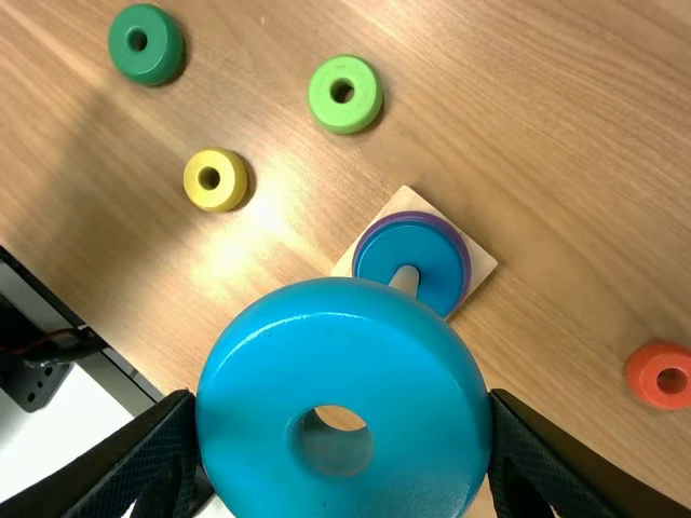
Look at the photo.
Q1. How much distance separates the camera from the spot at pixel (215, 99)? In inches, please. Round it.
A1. Around 13 in.

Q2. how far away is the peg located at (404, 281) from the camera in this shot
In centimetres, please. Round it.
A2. About 23 cm from the camera.

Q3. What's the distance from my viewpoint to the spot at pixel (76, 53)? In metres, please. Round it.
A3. About 0.35 m.

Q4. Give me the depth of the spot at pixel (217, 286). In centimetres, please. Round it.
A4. Roughly 34 cm from the viewpoint.

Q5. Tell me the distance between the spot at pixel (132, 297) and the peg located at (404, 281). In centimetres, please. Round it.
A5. About 25 cm, straight-line.

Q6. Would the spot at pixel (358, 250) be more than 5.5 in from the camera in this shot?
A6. yes

